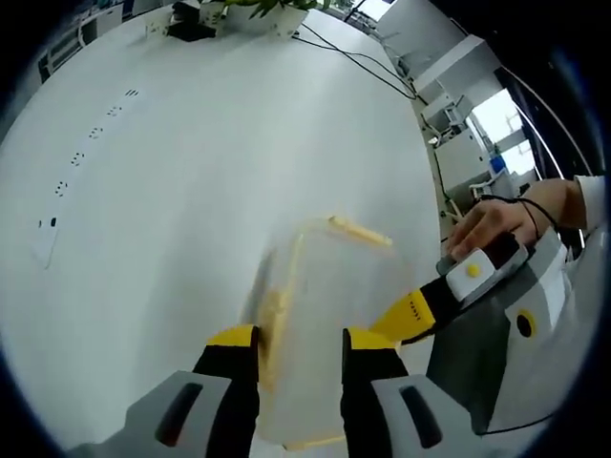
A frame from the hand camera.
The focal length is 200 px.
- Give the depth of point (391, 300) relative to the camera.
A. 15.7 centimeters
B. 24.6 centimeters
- B
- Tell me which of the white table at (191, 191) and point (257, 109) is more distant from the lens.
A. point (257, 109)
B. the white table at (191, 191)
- A
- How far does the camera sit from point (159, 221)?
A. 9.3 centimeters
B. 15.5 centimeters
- B
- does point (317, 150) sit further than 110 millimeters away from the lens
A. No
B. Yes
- B
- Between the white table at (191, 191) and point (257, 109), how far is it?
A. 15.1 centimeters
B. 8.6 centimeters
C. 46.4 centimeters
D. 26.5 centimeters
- A
